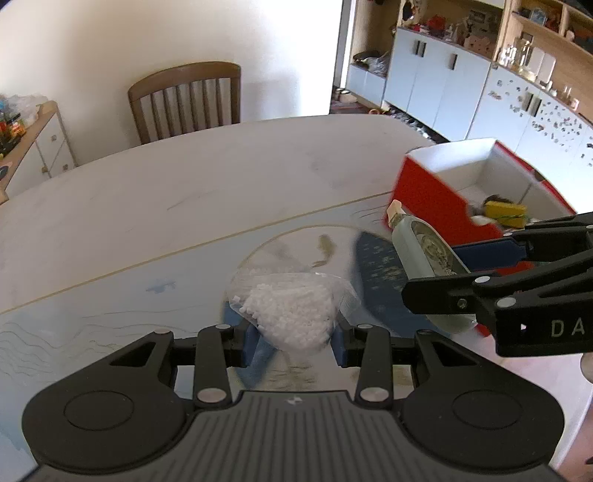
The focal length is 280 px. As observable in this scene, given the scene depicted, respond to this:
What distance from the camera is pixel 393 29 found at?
72.37 inches

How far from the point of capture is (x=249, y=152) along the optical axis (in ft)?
1.486

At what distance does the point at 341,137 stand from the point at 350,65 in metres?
2.748

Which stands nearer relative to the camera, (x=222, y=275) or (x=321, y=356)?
(x=321, y=356)

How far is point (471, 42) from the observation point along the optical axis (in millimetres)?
1403

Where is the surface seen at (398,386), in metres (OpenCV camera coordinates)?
(0.097, 0.128, 0.218)

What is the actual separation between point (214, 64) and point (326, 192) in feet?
2.777

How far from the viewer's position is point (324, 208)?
37.3 centimetres

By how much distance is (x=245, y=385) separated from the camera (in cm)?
21.7

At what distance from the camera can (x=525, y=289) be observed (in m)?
0.077

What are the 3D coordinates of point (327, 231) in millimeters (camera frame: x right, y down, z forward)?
(43, -18, 344)

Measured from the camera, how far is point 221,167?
0.422 m

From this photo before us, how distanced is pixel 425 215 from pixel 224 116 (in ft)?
3.375

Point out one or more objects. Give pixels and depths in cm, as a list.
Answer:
- red box [437, 196]: 26.6 cm
- table [185, 178]: 40.0 cm

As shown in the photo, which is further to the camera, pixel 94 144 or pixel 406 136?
pixel 94 144

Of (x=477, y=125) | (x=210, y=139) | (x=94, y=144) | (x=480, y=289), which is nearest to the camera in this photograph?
(x=480, y=289)

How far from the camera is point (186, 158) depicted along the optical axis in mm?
436

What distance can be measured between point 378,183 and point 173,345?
403mm
